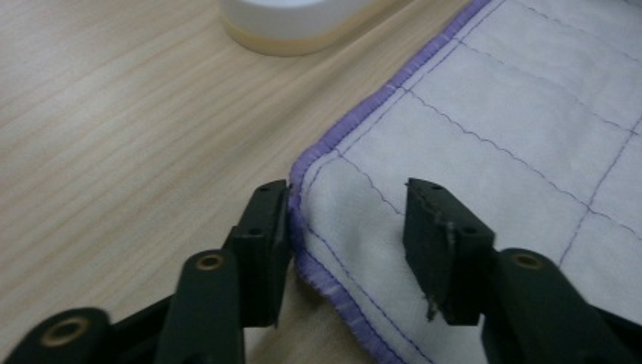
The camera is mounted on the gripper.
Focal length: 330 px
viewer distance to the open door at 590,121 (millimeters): open door not visible
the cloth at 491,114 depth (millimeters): 138
